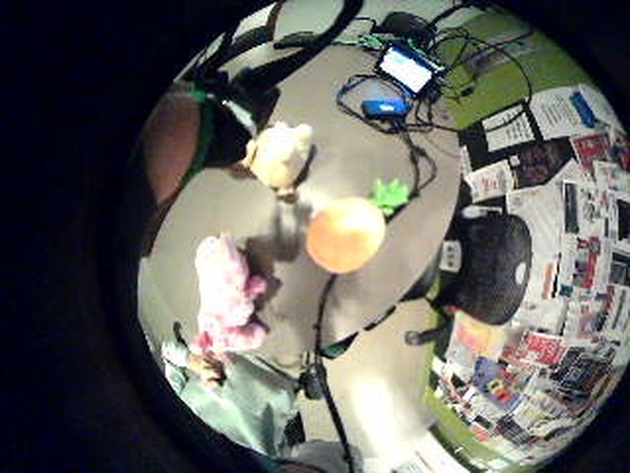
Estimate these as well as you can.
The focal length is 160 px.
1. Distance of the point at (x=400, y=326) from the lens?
It's 124.4 cm away.
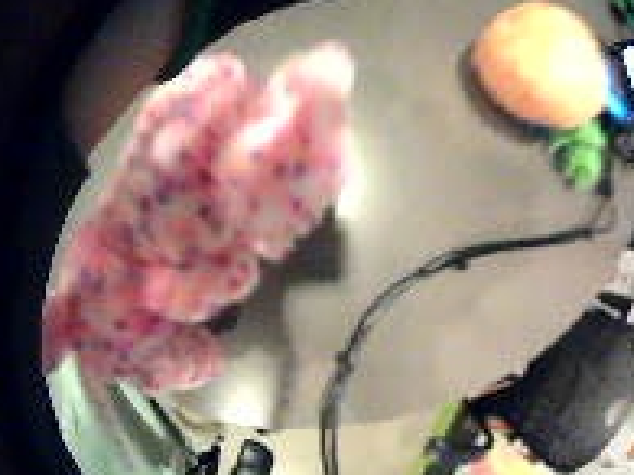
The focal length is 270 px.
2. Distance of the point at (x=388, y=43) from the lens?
It's 15.6 cm away.
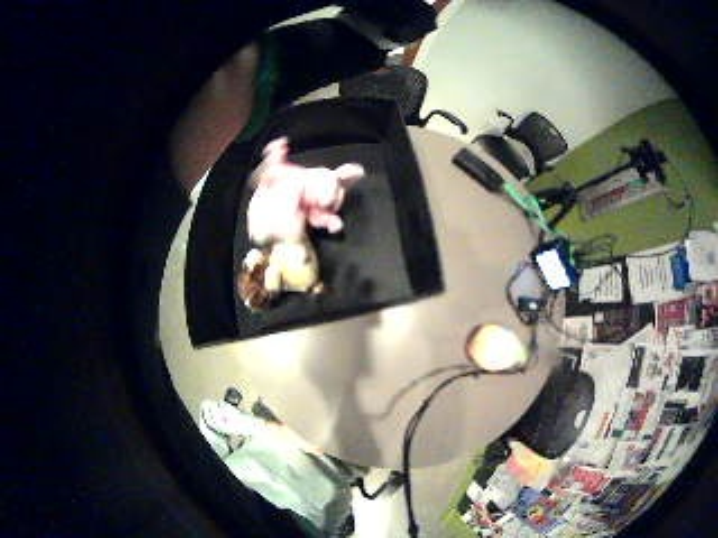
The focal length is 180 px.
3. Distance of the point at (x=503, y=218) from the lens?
It's 46.0 cm away.
